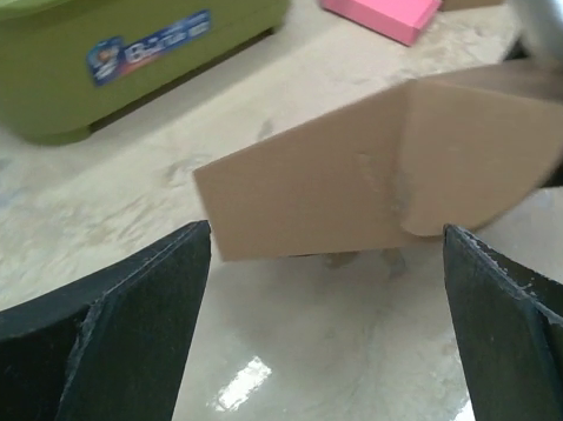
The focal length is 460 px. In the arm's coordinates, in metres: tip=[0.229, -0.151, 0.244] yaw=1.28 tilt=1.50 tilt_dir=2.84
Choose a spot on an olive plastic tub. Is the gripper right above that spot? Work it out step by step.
Olive plastic tub: at (32, 41)
Spot straight below the gripper: (294, 387)
Gap right in the image ≈ -0.200 m
Gap up in the image ≈ 0.187 m
Image right, in the arm's axes = (cos(yaw), sin(yaw)) = (cos(1.28), sin(1.28)) = (0.287, 0.958)
Image up, in the arm's axes = (-sin(yaw), cos(yaw)) = (-0.958, 0.287)
Move = gap right × image right + gap up × image up = -0.200 × (0.287, 0.958) + 0.187 × (-0.958, 0.287) = (-0.237, -0.138) m
Goal = tip + move = (0.229, -0.151) + (-0.237, -0.138) = (-0.008, -0.289) m
Length of the move = √((-0.237)² + (-0.138)²) = 0.274 m
Lined up (within 0.02 m)? 0.274 ≥ 0.02, so no
